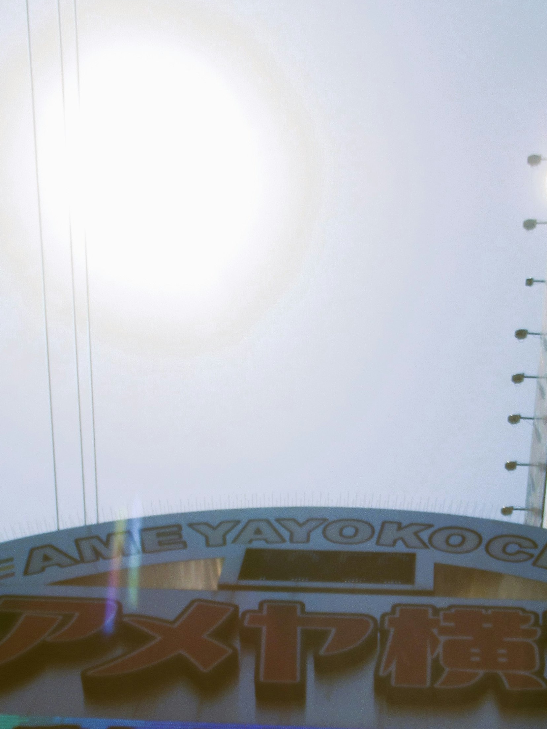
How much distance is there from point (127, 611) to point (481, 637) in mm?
3270

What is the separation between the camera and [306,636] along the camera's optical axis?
894 centimetres

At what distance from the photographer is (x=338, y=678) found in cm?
848

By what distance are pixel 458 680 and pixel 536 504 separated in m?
31.6

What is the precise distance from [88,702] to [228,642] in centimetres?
130

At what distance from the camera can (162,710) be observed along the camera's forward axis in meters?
8.29

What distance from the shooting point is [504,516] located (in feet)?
141

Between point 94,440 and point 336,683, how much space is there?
12217 millimetres

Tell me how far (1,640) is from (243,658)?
84.2 inches

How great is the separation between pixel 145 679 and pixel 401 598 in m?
2.50

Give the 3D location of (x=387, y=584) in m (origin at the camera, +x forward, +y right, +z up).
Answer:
(10.82, 1.24, -2.41)

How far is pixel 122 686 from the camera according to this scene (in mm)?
8495

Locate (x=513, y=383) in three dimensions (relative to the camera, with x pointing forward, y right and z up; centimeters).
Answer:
(4092, 979, -83)

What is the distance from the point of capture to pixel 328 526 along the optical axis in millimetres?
10988

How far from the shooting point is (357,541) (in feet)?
34.9

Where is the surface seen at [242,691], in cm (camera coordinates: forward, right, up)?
(840, -27, -279)

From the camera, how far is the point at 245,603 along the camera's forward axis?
30.9 feet

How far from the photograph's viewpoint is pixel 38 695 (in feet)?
27.9
